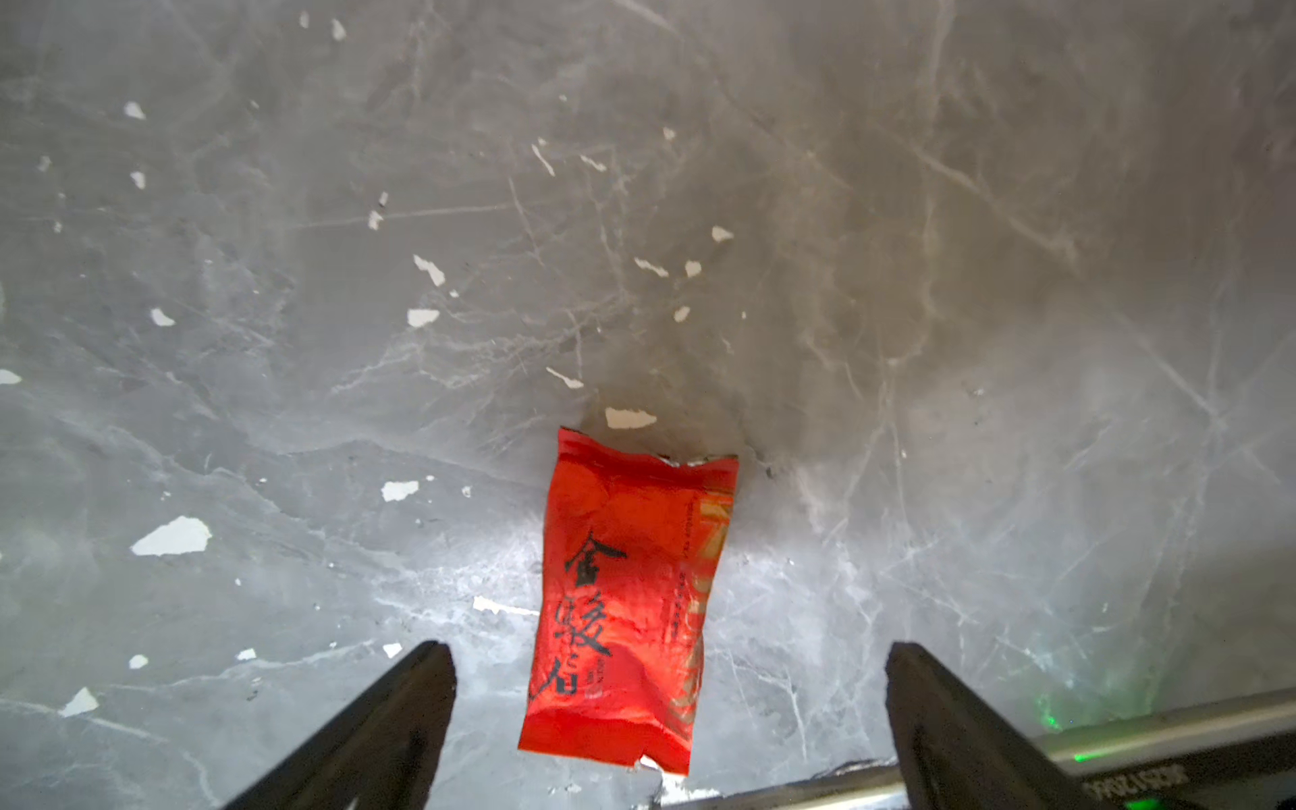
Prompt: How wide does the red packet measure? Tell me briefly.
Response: Best guess: 48 mm.

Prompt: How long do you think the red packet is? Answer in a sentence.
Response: My estimate is 93 mm.

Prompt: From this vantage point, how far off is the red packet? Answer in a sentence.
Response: Its depth is about 134 mm.

